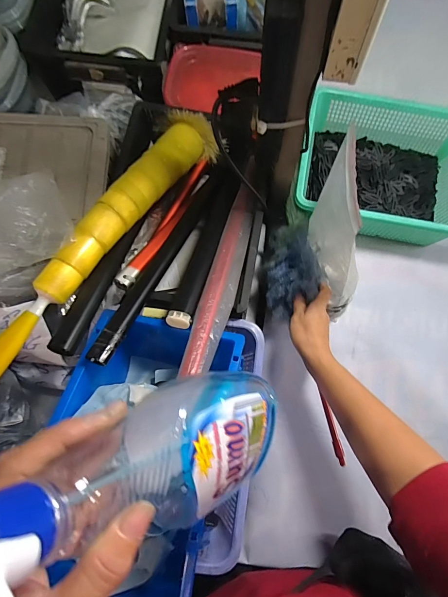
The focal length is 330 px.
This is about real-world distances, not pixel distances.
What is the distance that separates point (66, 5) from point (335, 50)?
66.5cm

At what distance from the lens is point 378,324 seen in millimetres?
572

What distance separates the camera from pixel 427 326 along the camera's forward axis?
22.42 inches

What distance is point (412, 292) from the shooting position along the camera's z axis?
58.4 centimetres

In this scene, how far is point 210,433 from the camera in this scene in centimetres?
19.9

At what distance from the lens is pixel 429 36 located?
0.77 meters

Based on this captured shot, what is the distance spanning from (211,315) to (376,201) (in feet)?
1.36

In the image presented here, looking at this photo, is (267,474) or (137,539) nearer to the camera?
(137,539)

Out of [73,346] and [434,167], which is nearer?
[73,346]

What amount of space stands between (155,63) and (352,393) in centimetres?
65.8

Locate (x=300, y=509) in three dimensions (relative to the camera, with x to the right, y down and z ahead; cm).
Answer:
(12.2, 33.9, 49.1)

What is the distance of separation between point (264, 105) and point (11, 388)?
20.69 inches

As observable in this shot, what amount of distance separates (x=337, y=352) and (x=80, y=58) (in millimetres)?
702

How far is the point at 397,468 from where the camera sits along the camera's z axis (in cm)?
31.4

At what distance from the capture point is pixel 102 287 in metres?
0.49

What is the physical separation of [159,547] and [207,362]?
22.1cm

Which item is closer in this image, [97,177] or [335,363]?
[335,363]

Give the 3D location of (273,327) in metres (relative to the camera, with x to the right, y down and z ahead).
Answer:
(0.087, 0.053, 0.569)

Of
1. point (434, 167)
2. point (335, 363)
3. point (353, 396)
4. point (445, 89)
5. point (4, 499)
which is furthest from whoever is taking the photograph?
point (445, 89)

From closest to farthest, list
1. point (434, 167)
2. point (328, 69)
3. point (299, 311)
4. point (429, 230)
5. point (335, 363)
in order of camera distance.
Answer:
point (328, 69) → point (335, 363) → point (299, 311) → point (429, 230) → point (434, 167)

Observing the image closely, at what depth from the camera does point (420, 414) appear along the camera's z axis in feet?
1.73

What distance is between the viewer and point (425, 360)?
0.55m

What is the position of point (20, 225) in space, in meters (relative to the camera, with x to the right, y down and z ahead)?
(-0.260, -0.090, 0.459)
